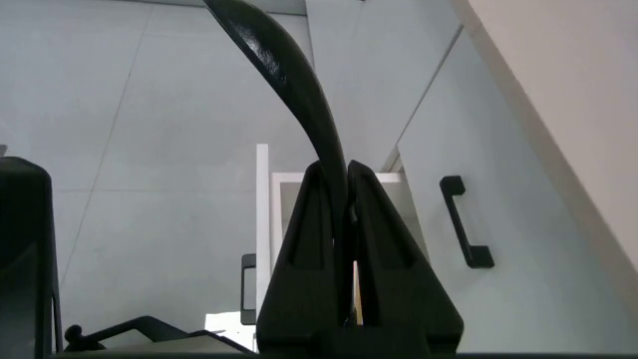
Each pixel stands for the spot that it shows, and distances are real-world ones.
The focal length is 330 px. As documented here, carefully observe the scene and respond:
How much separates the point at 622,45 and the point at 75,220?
122.3 cm

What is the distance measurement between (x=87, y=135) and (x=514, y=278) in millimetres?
1287

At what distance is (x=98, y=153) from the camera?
1069 millimetres

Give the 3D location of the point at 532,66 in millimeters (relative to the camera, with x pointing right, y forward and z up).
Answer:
(190, 278, 100)

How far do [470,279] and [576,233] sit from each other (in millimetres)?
139

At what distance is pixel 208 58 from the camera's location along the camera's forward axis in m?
1.331

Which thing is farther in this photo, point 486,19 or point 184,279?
point 184,279

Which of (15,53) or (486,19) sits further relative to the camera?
(15,53)

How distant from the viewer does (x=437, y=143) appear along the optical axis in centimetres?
42.1

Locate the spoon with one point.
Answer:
[289, 81]

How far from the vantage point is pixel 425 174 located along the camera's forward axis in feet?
1.465

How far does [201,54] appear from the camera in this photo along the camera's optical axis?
1.343 metres

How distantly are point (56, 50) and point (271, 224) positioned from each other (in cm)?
144.3

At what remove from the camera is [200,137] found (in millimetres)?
1126

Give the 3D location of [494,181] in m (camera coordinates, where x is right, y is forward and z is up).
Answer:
(0.176, 0.314, -0.001)

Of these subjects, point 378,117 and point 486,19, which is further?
point 378,117

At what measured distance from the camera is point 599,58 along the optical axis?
30.4 cm

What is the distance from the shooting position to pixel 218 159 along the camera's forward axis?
1082 mm
